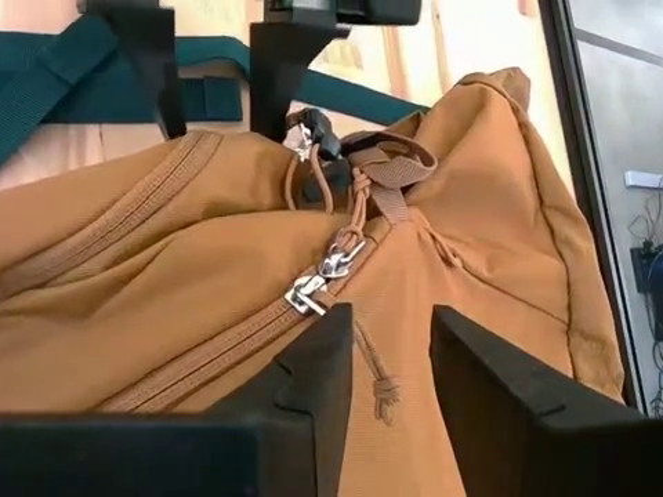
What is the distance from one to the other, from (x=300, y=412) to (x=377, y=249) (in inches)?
6.92

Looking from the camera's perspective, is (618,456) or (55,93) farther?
(55,93)

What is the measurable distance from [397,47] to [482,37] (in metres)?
0.102

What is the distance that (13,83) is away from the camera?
0.227m

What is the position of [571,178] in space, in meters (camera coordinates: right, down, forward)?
(0.229, -0.067, 0.414)

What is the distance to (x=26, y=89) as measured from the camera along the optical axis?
0.752ft

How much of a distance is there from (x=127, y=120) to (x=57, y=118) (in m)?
0.033

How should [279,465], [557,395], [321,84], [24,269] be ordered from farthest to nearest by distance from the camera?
[321,84], [24,269], [557,395], [279,465]

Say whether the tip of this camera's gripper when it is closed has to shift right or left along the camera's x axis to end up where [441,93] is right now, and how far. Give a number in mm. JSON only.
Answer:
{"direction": "right", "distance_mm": 74}

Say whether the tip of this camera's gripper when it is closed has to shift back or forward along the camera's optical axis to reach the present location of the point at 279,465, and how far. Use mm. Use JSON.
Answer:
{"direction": "back", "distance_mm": 70}

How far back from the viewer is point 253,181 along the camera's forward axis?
0.224 metres

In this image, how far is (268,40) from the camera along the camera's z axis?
0.660 ft

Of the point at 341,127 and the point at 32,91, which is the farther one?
the point at 341,127

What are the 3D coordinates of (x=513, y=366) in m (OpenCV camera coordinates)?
(0.030, 0.019, 0.071)

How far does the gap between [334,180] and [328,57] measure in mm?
132

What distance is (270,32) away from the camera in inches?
7.79

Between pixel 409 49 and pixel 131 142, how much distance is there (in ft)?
0.737

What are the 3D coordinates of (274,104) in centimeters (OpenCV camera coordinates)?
(-2.9, -7.3, 22.7)

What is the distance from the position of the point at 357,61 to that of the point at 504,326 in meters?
0.214

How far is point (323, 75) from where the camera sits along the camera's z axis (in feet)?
1.017

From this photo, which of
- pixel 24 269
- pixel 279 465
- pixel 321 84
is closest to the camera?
pixel 279 465

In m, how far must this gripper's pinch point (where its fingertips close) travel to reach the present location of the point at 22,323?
0.161

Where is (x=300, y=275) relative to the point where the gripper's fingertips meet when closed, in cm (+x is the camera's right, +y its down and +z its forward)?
(-3.0, -0.6, 10.7)

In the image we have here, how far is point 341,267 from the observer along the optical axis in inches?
8.60

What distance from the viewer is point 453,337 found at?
3.35 inches

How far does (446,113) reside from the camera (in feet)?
0.901

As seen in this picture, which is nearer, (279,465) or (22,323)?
(279,465)
